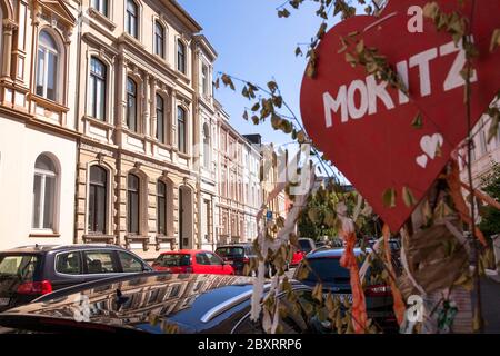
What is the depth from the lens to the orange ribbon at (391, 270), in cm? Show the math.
Edge pixels: (384, 224), (402, 322)
Real size across the line of sight: about 34.6 cm
Size in the image = sqrt((402 - 384)^2 + (322 - 224)^2) = 100 px
Focal length: about 470 px
Depth = focal length * real size / size in the image = 470 * 34.6 / 100 = 162.6 cm
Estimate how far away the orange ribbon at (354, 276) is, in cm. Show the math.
Edge pixels: (345, 234), (361, 333)
Real size across the line of sight: about 36.7 cm
Size in the image = sqrt((361 - 345)^2 + (333 - 234)^2) = 100 px
Depth = focal length * real size / size in the image = 470 * 36.7 / 100 = 172.5 cm
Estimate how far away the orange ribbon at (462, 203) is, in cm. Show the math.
Edge pixels: (449, 160), (480, 244)
Real size across the line of sight: about 27.2 cm
Size in the image = sqrt((480 - 449)^2 + (244 - 160)^2) = 90 px
Depth = focal length * real size / size in the image = 470 * 27.2 / 90 = 142.0 cm
